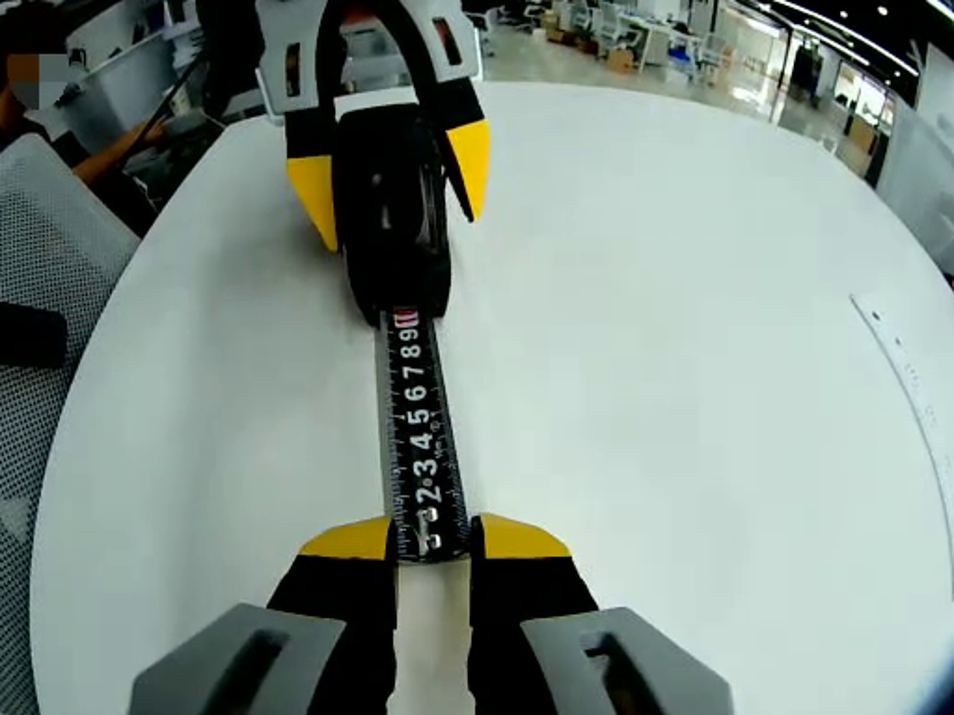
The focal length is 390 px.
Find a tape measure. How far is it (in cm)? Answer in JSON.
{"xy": [427, 509], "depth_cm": 11.7}
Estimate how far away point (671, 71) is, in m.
3.229
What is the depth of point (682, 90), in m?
2.844
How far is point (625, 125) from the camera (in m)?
0.356
